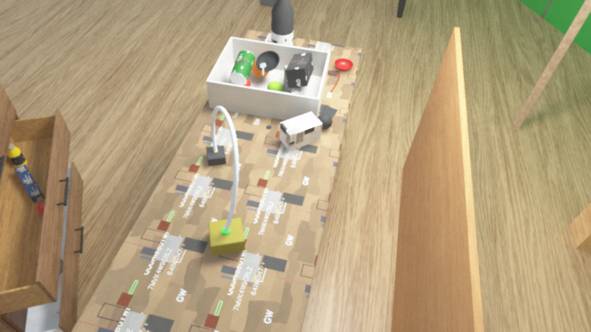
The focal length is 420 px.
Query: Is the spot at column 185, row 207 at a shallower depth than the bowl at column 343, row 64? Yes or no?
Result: Yes
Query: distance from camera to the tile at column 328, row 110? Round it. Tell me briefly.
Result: The tile at column 328, row 110 is at a depth of 5 feet.
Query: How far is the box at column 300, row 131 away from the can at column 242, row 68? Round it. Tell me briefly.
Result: The box at column 300, row 131 and the can at column 242, row 68 are 1 foot apart.
